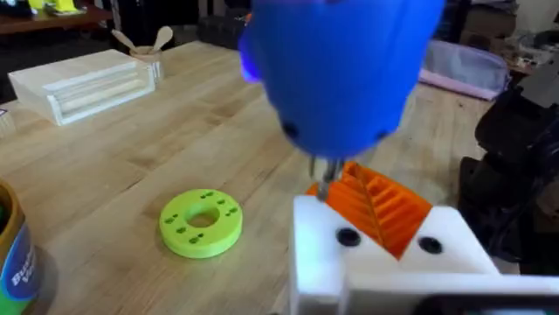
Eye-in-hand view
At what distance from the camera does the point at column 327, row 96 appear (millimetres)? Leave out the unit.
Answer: 79
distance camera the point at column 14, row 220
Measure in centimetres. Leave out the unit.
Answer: 23.2
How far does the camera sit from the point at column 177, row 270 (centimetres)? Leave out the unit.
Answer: 32.5
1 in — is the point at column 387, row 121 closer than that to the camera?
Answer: No
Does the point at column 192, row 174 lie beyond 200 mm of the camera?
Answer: Yes
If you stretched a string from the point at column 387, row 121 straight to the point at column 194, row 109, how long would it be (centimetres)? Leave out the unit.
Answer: 55.0
